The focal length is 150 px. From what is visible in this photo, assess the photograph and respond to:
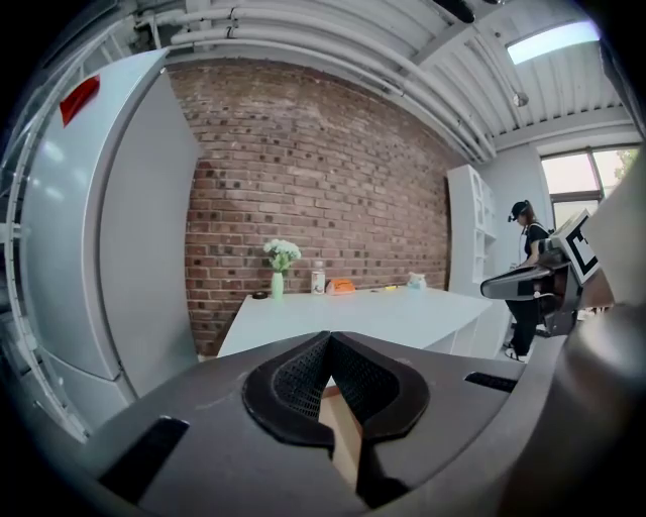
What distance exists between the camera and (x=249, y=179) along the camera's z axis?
0.710 m

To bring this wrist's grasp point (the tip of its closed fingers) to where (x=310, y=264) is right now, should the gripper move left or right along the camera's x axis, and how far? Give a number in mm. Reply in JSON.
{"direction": "left", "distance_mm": 101}

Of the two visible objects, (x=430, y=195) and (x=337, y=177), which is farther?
(x=430, y=195)

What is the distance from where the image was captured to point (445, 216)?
1320 mm

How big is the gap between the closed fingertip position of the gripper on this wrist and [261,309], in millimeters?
540

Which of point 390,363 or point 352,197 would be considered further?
point 352,197

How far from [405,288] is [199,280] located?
125.9 cm

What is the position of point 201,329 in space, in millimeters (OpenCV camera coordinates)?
(-683, 392, 651)

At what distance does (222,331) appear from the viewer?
0.694 meters

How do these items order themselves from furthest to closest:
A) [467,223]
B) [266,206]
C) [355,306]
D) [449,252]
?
[449,252] → [467,223] → [266,206] → [355,306]

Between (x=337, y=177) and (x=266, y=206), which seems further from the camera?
(x=337, y=177)

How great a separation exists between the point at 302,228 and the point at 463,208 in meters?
1.490

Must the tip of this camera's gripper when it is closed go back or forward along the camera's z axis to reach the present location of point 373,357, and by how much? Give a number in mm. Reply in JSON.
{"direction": "back", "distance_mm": 42}

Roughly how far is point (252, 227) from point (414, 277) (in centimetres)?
109.3

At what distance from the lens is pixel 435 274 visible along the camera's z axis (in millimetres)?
1283

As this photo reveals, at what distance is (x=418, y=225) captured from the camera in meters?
1.161

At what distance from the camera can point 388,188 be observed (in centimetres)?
102.7

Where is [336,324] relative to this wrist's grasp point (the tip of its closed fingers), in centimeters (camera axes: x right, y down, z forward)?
(2.4, 16.6, 36.9)

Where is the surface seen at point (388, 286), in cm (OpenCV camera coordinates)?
(44.7, 20.8, 106.7)

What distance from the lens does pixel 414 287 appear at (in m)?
0.992

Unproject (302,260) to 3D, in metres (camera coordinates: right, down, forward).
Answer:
(-0.136, 0.012, 0.837)

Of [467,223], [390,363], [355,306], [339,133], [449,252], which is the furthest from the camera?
[449,252]

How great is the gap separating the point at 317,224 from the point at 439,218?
124.3 centimetres

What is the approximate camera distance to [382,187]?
3.306 feet

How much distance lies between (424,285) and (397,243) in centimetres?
35.7

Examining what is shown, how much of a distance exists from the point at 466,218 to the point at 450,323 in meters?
1.231

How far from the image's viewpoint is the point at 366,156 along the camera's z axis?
37.45 inches
